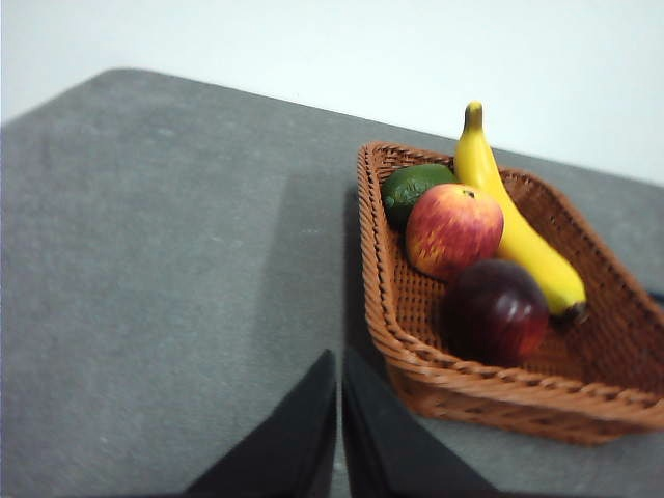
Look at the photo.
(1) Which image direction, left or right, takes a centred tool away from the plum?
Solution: left
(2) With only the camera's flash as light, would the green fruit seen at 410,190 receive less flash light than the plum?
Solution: yes
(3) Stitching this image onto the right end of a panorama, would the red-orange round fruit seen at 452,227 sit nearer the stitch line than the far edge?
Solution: no
